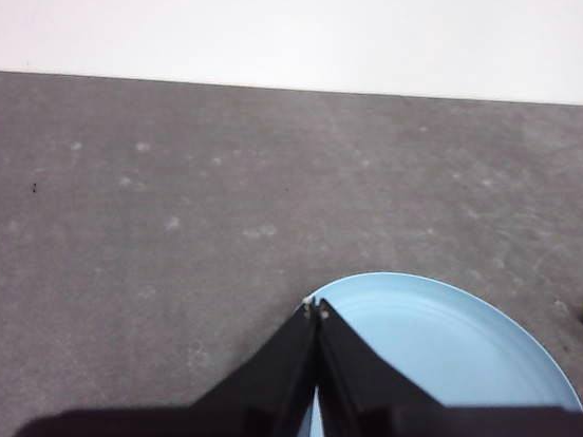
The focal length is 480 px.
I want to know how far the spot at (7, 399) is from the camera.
11 in.
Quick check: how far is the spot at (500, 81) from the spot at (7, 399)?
34 in.
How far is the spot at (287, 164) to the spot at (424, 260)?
8 in.
